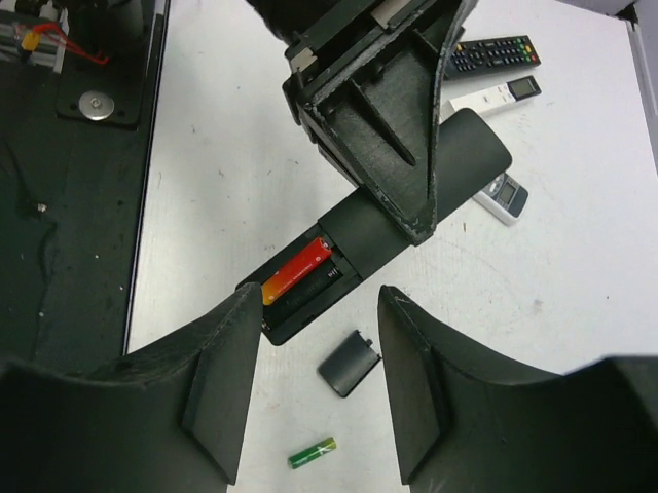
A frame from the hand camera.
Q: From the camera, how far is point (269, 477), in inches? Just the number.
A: 14
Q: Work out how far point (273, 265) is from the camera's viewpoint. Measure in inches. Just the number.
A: 8
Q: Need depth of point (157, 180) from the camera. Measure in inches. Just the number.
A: 15
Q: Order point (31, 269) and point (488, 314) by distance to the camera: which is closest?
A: point (31, 269)
